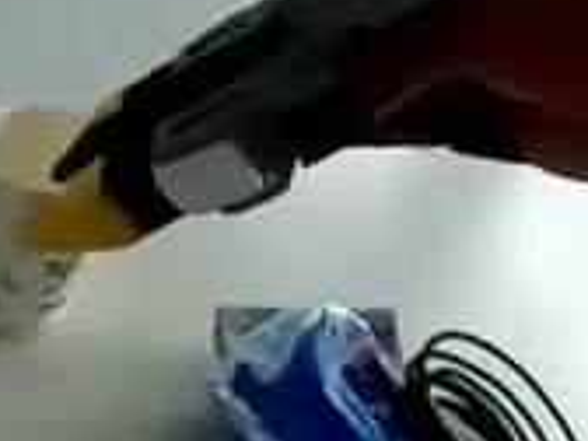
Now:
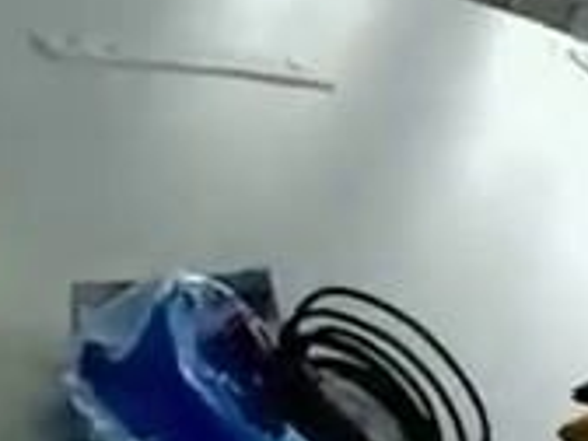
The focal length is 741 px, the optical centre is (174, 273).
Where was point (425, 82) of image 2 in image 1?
hidden
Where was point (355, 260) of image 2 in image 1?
[467, 311]
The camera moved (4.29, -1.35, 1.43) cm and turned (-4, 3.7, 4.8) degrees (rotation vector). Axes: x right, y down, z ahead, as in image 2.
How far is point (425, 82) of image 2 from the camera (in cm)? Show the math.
Same point in image 1: hidden, so can't triangulate
Depth ~ 82.1 cm
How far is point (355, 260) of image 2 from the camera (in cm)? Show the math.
Same point in image 1: (467, 311)
Lens distortion: too large to triangulate
Depth ~ 45.5 cm
